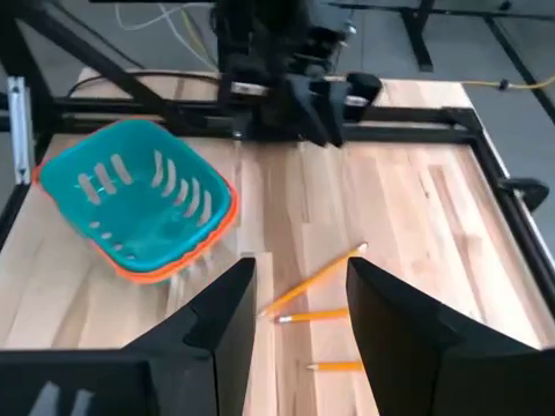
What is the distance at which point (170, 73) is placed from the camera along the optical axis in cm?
73.4

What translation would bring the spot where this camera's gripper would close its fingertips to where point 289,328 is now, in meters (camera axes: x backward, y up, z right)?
(-0.346, -0.129, 0.006)

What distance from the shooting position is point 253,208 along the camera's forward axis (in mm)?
561

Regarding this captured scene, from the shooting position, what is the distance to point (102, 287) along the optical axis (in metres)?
0.468

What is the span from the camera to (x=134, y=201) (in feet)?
1.805

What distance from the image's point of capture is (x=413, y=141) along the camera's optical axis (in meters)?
0.672

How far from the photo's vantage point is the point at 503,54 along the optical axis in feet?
8.375

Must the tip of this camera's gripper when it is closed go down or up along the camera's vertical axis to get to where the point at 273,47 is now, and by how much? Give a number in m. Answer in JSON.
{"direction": "up", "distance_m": 0.188}

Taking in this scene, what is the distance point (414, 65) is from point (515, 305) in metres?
2.268

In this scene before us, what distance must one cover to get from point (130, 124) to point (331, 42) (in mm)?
292

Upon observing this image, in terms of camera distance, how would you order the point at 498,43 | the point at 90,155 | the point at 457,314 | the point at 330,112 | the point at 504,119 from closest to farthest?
the point at 457,314 → the point at 330,112 → the point at 90,155 → the point at 504,119 → the point at 498,43

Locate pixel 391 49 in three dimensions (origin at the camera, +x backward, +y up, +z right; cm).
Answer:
(-251.2, 106.4, 76.0)

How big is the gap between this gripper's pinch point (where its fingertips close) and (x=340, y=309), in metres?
0.388

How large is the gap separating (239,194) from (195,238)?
0.565 feet

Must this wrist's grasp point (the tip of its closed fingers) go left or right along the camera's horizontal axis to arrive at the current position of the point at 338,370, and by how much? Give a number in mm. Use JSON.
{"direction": "right", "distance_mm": 61}

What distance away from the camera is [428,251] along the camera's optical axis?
53.7cm

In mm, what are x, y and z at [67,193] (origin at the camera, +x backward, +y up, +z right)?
(-471, 18, -269)

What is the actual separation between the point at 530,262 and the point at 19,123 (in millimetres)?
777

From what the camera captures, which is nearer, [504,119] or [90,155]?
[90,155]

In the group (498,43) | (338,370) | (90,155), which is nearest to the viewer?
(338,370)

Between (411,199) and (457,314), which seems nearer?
(457,314)

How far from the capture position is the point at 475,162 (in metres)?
0.653

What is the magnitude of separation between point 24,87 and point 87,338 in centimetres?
38.6

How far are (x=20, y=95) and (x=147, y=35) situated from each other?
202.4cm

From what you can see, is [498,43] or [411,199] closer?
[411,199]

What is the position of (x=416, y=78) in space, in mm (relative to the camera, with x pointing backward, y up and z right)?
(-2341, 810, 865)

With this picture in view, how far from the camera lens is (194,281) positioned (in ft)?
1.581
